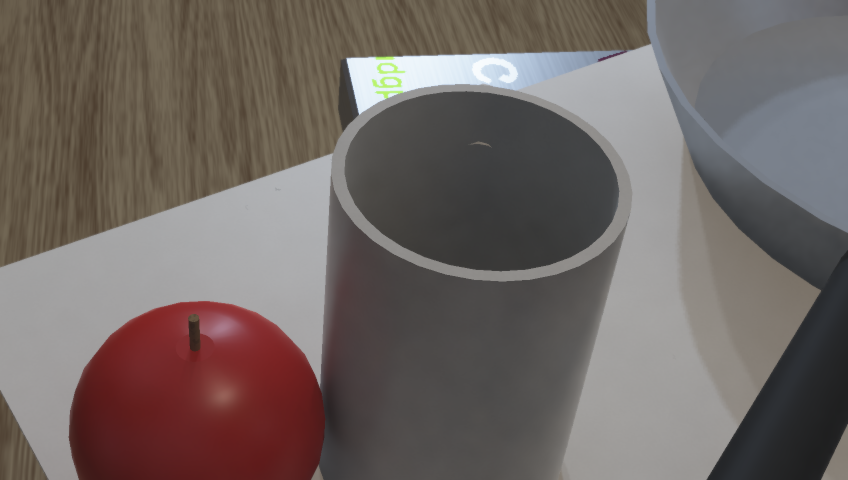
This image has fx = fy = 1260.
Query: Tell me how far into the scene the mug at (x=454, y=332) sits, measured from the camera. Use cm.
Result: around 27.2cm
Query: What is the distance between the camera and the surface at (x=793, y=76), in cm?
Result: around 50.0cm
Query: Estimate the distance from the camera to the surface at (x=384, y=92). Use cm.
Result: around 47.8cm
